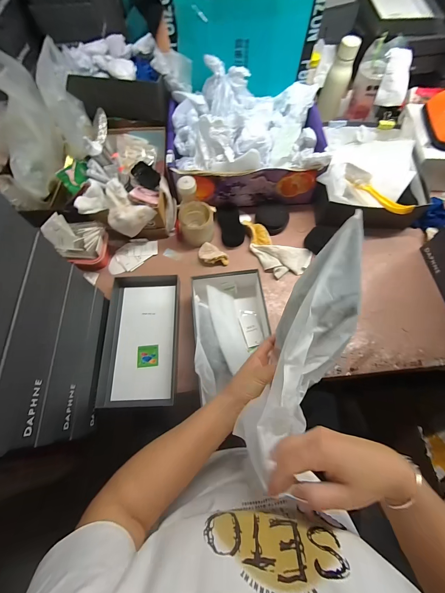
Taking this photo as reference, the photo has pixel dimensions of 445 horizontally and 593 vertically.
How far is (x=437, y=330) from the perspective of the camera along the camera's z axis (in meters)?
0.599

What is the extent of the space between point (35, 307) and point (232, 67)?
704 mm

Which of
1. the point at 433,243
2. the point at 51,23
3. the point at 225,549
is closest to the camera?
the point at 225,549

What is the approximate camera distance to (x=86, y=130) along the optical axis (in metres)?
0.679

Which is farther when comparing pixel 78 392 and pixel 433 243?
pixel 433 243

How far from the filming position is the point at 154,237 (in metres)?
0.695

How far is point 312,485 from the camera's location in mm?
258

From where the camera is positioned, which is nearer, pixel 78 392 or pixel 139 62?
pixel 78 392

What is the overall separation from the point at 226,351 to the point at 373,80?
82.5 cm

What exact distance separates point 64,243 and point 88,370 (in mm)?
330

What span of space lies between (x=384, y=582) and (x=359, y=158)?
904mm

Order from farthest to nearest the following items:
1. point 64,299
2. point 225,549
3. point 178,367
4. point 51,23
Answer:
point 51,23
point 178,367
point 64,299
point 225,549

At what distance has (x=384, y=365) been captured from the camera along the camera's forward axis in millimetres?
566

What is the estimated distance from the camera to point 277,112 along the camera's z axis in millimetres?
684

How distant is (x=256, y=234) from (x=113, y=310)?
419mm

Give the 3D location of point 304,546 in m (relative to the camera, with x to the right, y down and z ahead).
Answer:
(0.077, 0.236, 0.237)

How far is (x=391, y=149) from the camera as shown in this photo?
71.5cm

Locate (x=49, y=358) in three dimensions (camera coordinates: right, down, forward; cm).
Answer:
(-27.4, 9.8, 39.9)

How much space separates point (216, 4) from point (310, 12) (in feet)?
0.693

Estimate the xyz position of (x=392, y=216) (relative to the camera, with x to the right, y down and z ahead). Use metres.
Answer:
(0.474, -0.222, 0.703)

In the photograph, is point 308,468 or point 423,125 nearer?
point 308,468

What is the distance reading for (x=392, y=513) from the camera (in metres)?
0.298

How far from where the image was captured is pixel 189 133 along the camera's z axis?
2.144 feet
